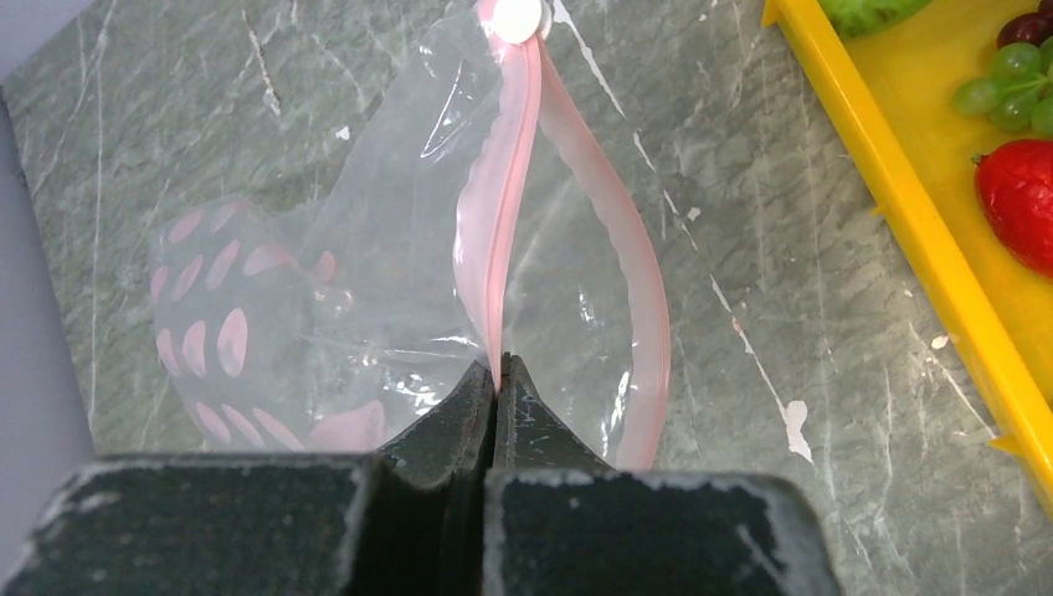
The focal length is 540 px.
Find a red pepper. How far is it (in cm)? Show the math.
Position in the image: (1015, 170)
Opposite edges: (1013, 142), (1013, 253)
Size in pixels = 253 - 142 = 111 px
True size ≈ 5.1 cm
Depth = focal length * true size / size in pixels = 540 * 5.1 / 111 = 24.8 cm
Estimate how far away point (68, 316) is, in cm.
47.1
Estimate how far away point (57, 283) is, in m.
0.479
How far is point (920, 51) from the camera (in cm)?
28.4
